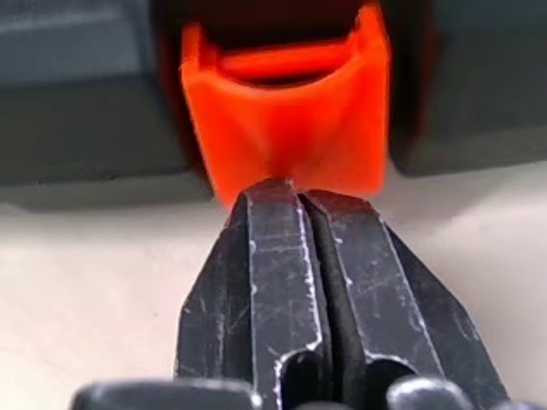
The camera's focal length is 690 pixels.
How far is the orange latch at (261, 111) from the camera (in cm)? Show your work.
Real span ≈ 2.6 cm
Edge pixels: (191, 120), (388, 96)
Span in pixels = √((388 − 191)² + (120 − 96)²) = 198 px
Distance = focal length × real span ÷ span in pixels = 690 × 2.6 ÷ 198 = 9.1 cm
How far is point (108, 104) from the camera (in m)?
0.09
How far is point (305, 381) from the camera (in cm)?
6.3
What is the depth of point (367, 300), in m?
0.07
